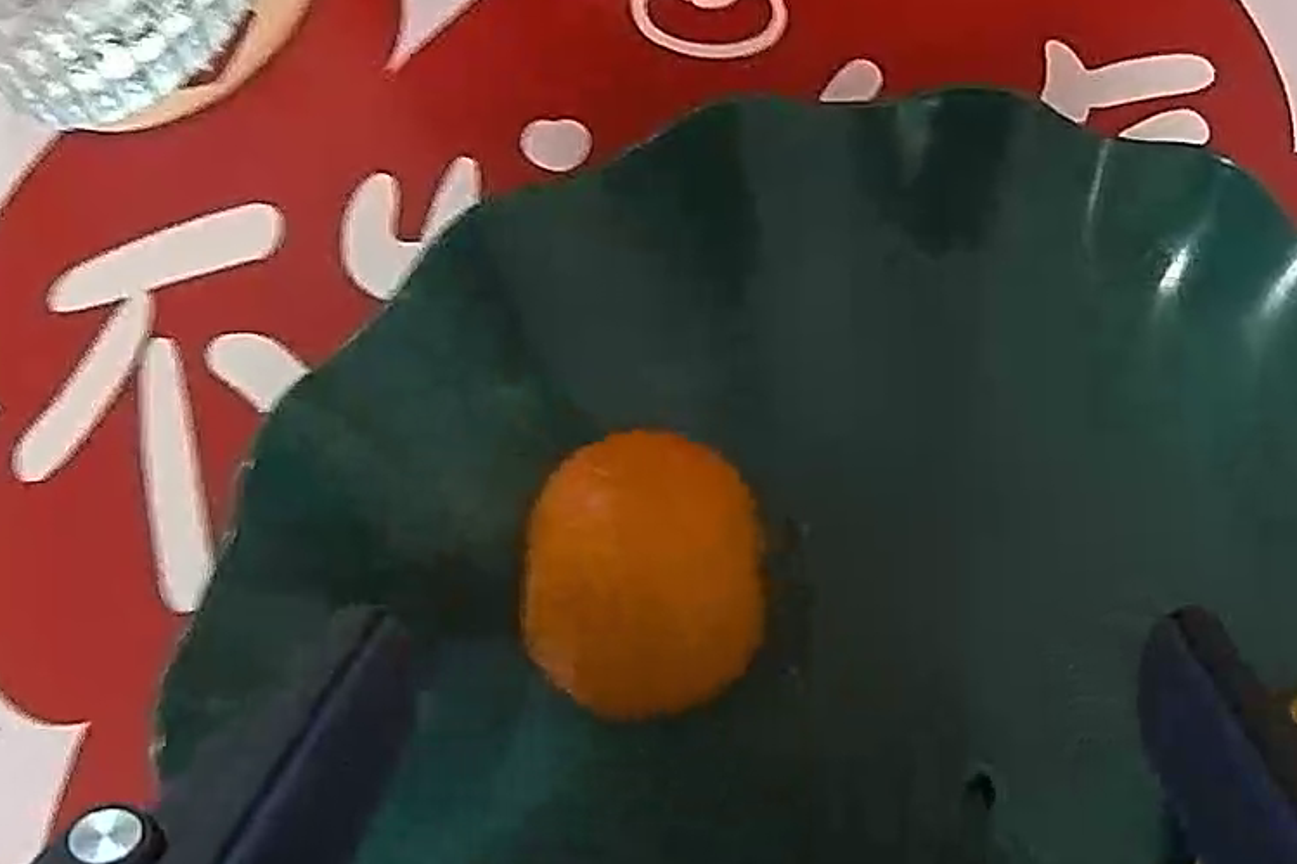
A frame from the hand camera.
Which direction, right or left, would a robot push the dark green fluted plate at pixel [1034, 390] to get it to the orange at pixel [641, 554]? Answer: left
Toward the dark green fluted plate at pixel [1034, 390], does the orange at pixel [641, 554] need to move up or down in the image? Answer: up
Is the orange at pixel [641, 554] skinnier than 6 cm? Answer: yes
